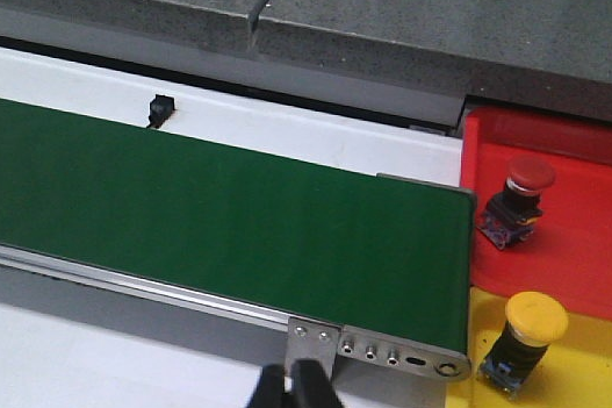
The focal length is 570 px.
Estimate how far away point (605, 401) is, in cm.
40.2
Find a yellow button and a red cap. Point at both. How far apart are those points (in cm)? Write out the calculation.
Yellow button: pixel (538, 317), depth ~ 35.5 cm
Red cap: pixel (530, 172), depth ~ 44.9 cm
Difference across the image ~ 10.8 cm
Depth difference = 44.9 - 35.5 = 9.4 cm
Total distance = sqrt(difference across the image**2 + depth difference**2) = sqrt(10.8**2 + 9.4**2) = 14.3 cm
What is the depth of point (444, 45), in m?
0.544
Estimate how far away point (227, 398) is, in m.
0.393
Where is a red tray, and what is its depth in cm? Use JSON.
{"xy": [591, 253], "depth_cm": 49.8}
